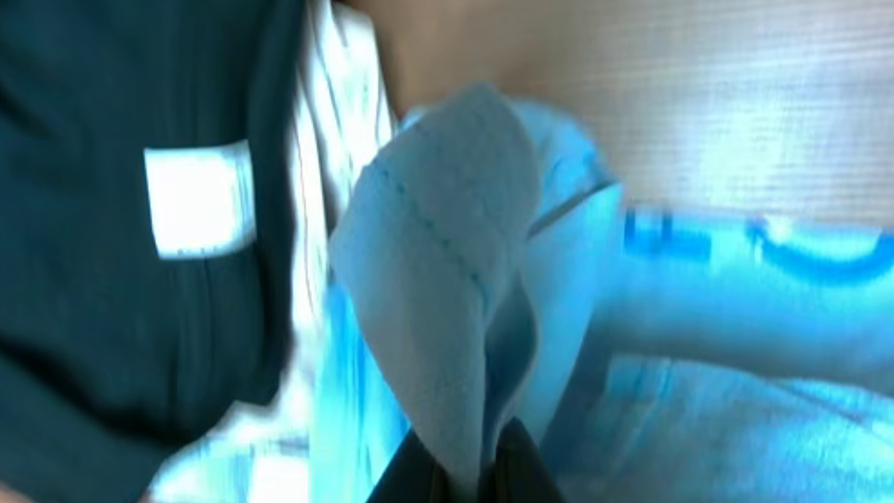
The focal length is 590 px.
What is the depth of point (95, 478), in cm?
20.1
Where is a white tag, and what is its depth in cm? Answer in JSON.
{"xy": [199, 178], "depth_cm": 17.4}
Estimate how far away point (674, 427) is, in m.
0.23
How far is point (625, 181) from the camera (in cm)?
24.3
